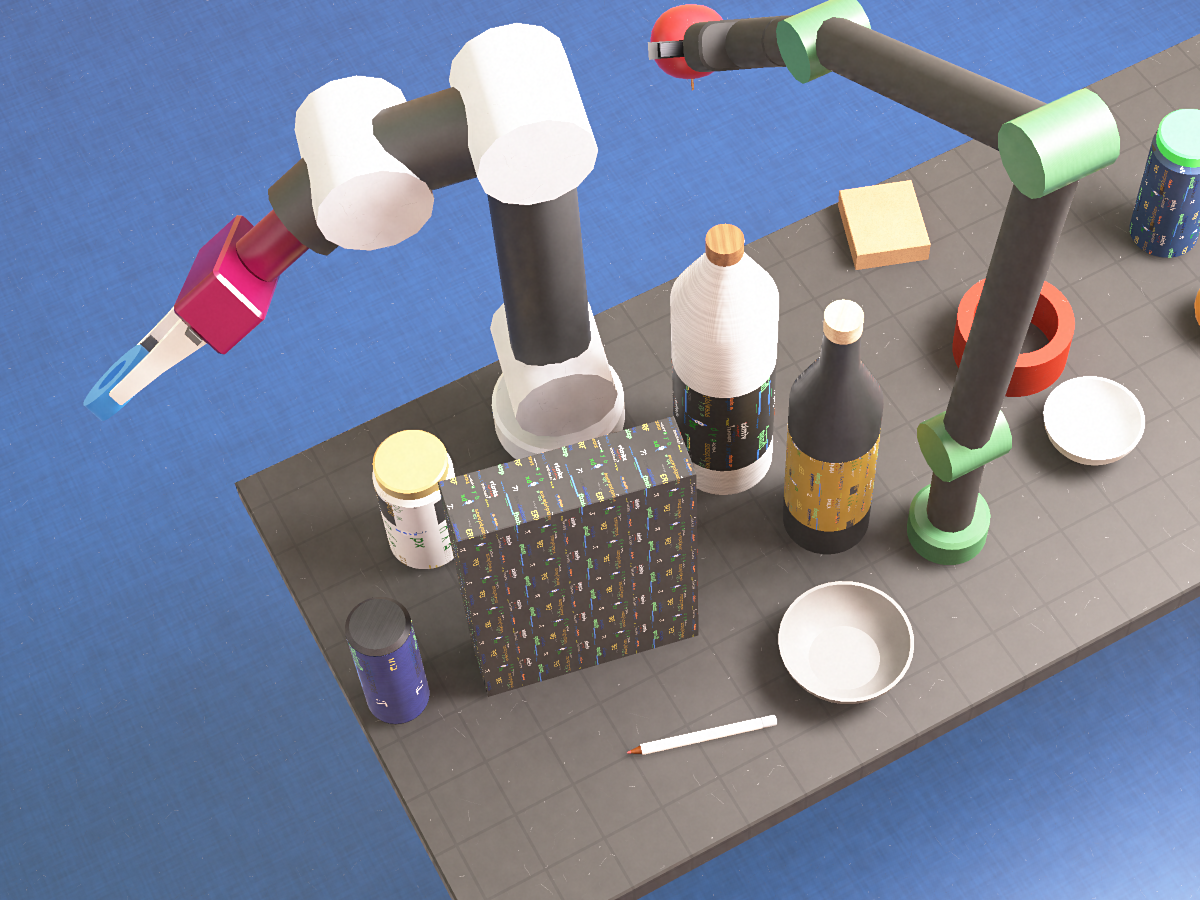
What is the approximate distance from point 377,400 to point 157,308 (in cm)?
37.2

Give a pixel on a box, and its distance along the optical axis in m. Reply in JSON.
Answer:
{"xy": [883, 225], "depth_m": 1.982}

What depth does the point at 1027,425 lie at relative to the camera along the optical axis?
1.883 metres

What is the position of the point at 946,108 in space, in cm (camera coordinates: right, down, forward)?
(23.8, -23.4, 143.3)

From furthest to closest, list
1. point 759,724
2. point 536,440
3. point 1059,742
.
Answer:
point 1059,742
point 536,440
point 759,724

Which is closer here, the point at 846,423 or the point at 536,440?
the point at 846,423

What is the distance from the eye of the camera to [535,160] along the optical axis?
1.530m

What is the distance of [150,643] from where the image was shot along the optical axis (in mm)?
2737

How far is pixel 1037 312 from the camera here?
192.5 centimetres

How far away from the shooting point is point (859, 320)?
1585mm

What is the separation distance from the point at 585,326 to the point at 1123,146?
63.0 cm

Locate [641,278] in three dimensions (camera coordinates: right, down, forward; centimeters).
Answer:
(6.0, -24.8, 302.0)

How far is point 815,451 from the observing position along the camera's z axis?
1.688 meters

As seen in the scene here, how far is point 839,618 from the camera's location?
177.9 centimetres

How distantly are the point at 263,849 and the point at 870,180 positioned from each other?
1317 millimetres

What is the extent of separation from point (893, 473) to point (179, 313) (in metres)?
0.651

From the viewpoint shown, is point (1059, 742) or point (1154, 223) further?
point (1059, 742)

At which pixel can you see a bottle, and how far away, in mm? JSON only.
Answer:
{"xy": [725, 363], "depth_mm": 1686}

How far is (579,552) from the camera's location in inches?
63.28
